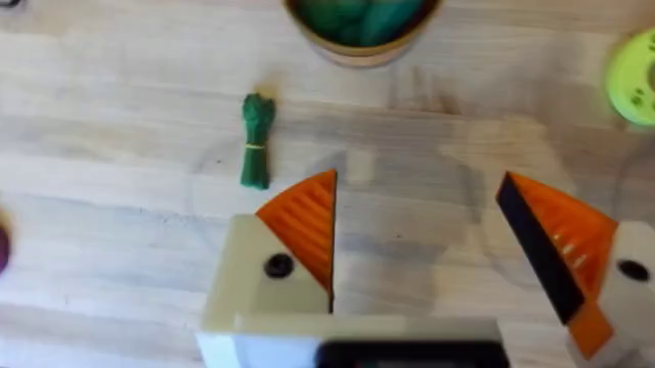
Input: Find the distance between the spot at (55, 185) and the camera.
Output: The spot at (55, 185) sits about 40.8 centimeters away.
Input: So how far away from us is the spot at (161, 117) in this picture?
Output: 39.5 centimeters or so.
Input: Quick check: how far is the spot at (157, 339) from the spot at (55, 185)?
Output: About 20.2 centimeters, straight-line.
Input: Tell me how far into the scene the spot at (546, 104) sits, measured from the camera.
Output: It's about 36.9 centimeters away.
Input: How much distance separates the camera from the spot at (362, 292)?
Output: Approximately 38.3 centimeters.
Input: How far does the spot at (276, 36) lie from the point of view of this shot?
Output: 38.3 centimeters or so.
